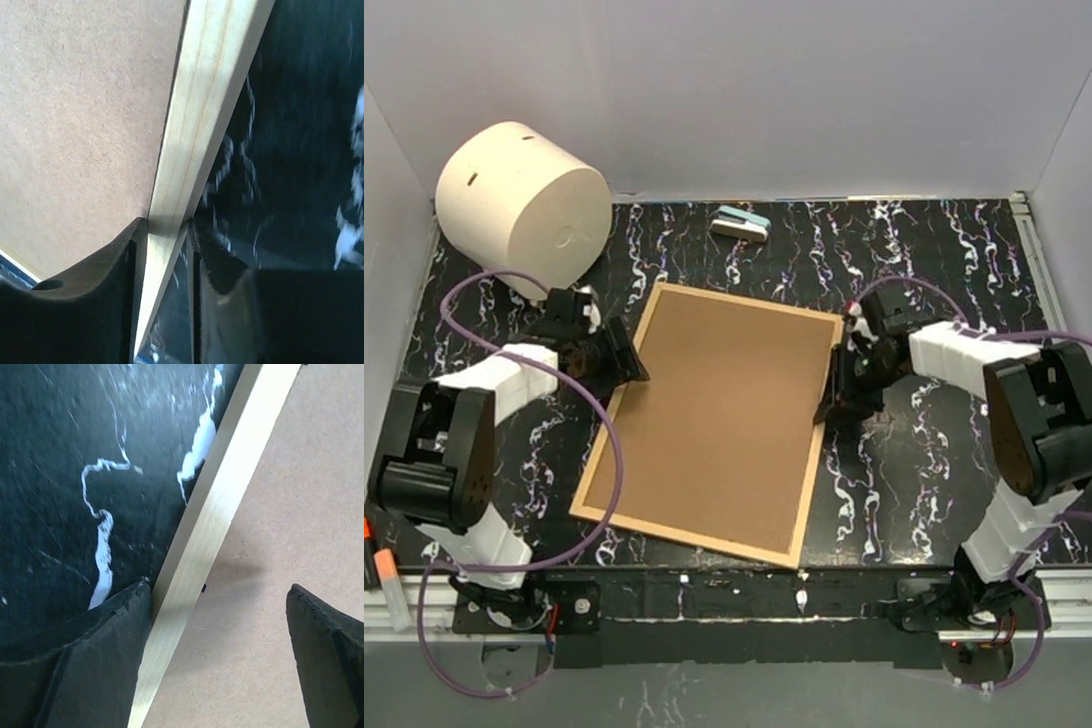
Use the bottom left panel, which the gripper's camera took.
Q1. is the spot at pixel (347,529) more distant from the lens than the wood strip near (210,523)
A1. yes

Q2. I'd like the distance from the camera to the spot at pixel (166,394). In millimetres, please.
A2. 125 mm

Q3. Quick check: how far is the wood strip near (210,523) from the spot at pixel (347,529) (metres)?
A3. 0.083 m

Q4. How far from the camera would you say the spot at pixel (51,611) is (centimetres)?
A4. 14.4 cm

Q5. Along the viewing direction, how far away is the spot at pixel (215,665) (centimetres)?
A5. 17.6 cm

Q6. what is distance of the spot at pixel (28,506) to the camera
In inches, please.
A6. 5.0 in

